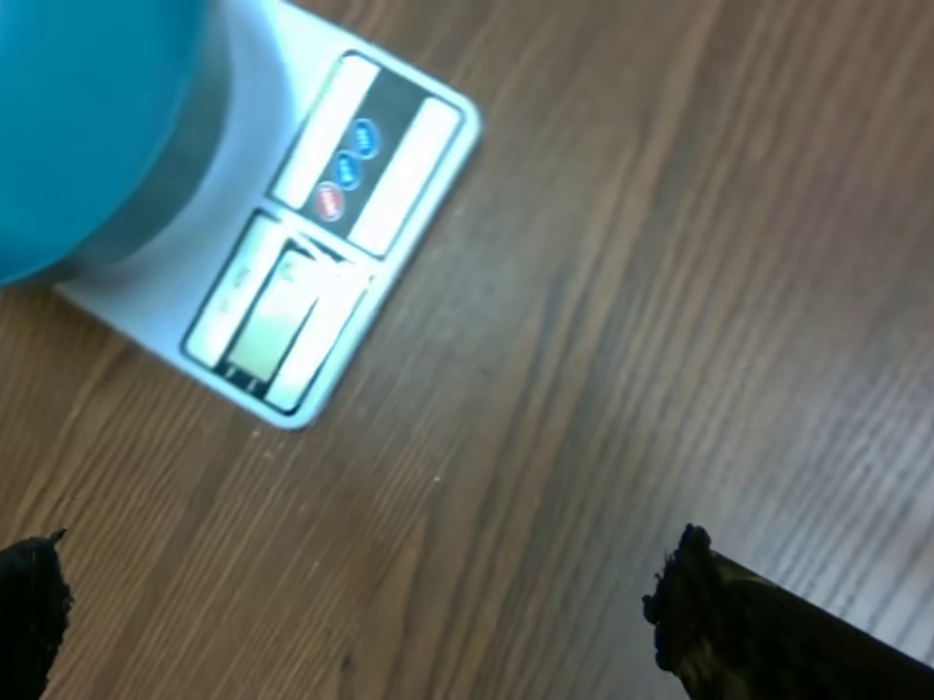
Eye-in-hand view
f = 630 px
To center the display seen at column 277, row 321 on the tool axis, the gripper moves 3.9 centimeters to the left and 3.0 centimeters down.
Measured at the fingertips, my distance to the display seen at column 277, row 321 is 17.2 centimeters.
